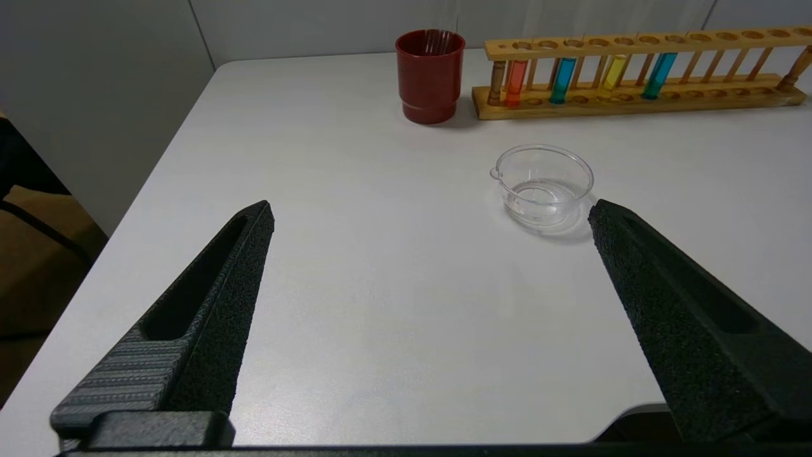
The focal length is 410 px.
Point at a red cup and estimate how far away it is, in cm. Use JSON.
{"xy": [429, 73], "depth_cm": 46.4}
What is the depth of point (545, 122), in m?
0.497
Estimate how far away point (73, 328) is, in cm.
32.8
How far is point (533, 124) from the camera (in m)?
0.494
